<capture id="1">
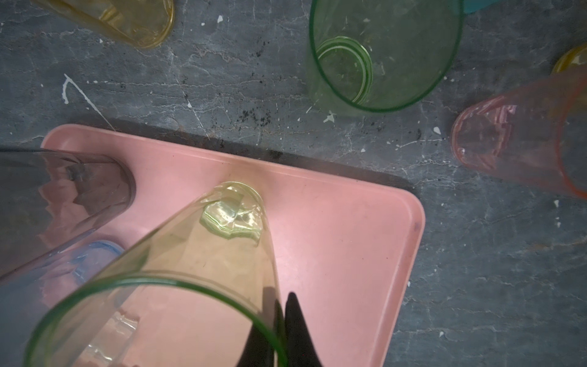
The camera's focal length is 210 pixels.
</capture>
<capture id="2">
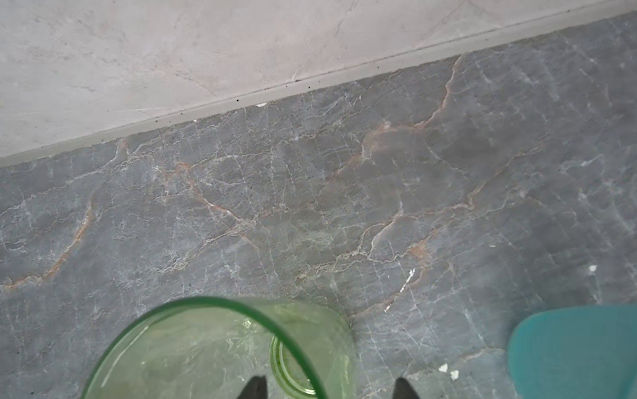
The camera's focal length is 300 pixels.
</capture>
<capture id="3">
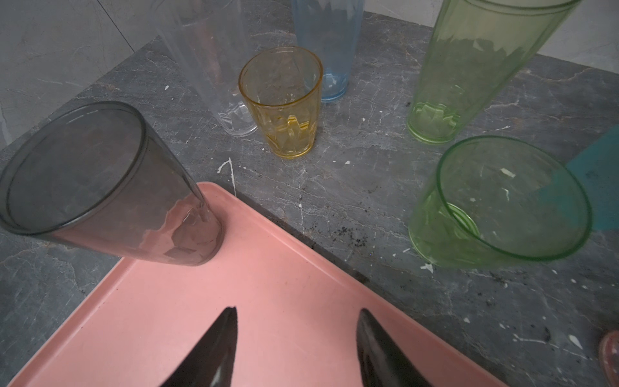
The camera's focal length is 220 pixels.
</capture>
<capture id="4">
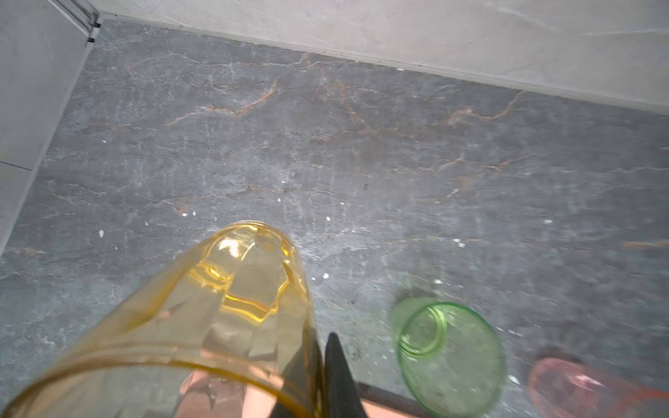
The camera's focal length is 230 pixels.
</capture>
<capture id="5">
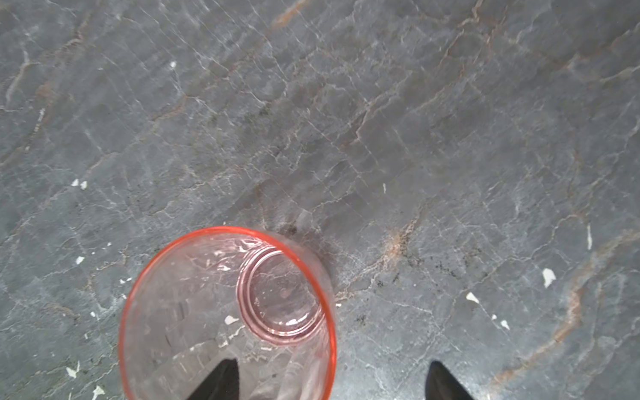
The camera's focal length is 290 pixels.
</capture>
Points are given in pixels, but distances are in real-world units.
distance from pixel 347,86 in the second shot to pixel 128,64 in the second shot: 17.4 centimetres
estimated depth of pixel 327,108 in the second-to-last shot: 33.9 centimetres
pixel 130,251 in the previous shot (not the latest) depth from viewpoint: 33.3 centimetres
